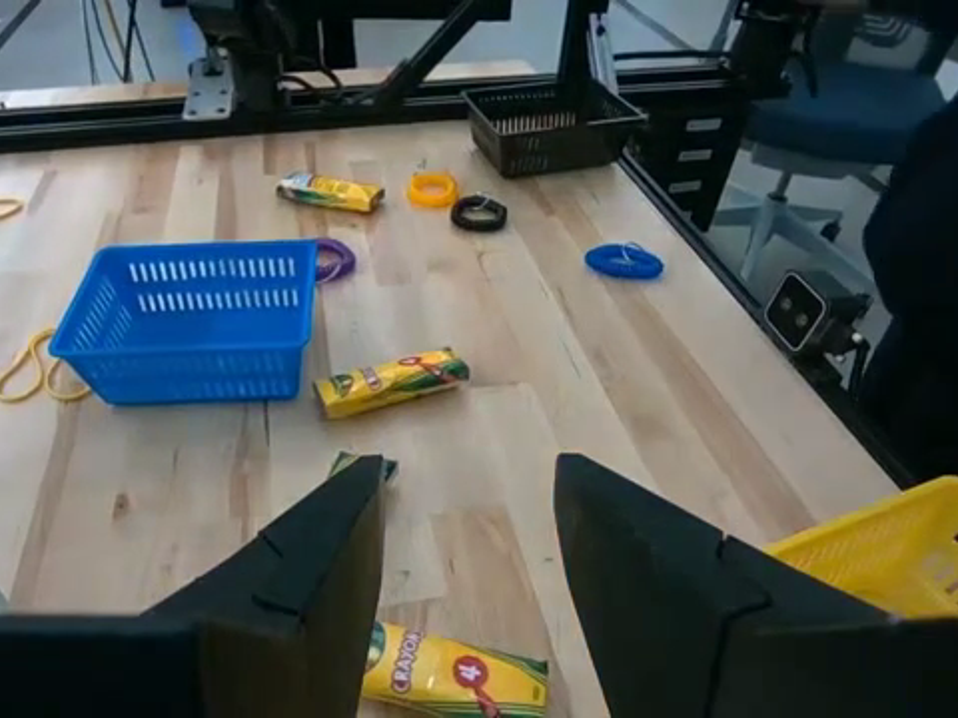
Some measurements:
Operator: Determine the axial distance between the fingertips and the yellow bin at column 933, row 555.
[a] 17.4 cm
[b] 34.0 cm
Robot: a
Operator: You're trying to reach the yellow bin. Move left or right?
[a] right
[b] left
Robot: a
Operator: How far in the gripper's pointing direction does the yellow Crayola crayon pack at column 440, row 677 lie beyond the fingertips?
[a] 12.0 cm
[b] 17.3 cm
Robot: a
Operator: Operator here: in the gripper camera, should I jog up or down to aim at the yellow Crayola crayon pack at column 440, row 677?
[a] down
[b] up
Robot: a
Operator: To point my fingers straight at the yellow bin, up or down in my image?
[a] up
[b] down
Robot: b
